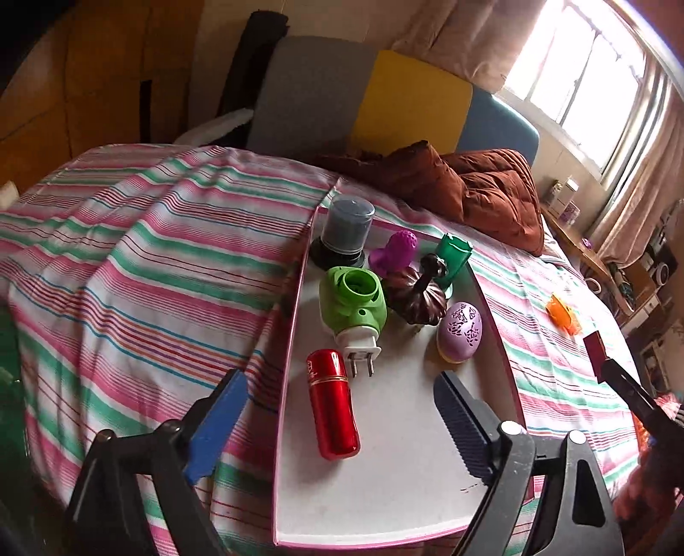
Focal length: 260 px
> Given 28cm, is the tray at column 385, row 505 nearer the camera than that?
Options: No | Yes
Yes
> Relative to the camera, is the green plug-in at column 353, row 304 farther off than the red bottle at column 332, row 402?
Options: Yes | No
Yes
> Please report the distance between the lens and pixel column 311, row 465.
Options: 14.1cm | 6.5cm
14.1cm
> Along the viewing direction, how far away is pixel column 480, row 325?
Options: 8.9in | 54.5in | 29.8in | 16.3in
8.9in
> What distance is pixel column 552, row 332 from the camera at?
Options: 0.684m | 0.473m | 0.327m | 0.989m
0.327m
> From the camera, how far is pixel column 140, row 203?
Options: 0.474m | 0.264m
0.264m
